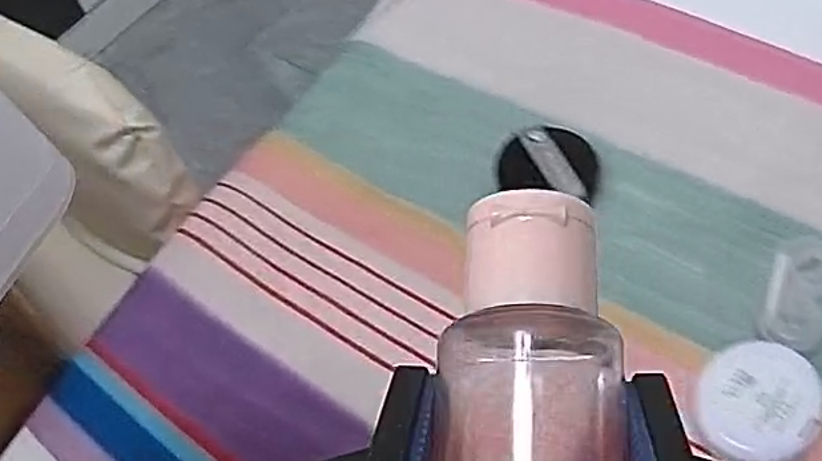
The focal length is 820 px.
Input: how wide the pink cap @ x=526, y=243 is?
Output: Around 0.8 inches.
